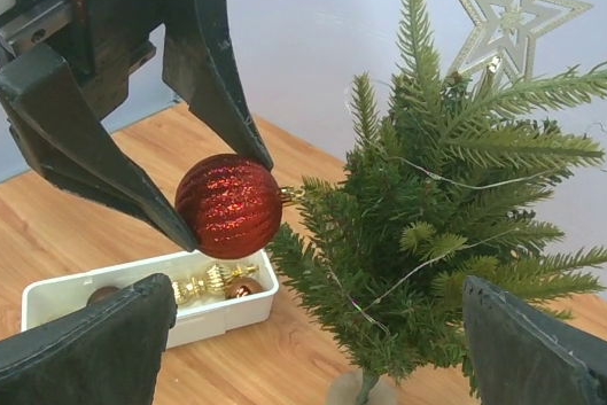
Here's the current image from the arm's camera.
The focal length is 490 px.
> how far is the red glitter bauble off the gripper centerline, left or right (centimetres)? Digits only. Positive means right.
-4.9
> I need the approach-axis distance from the fingertips to the red glitter bauble. (in centimetres) Digits only.
8.9
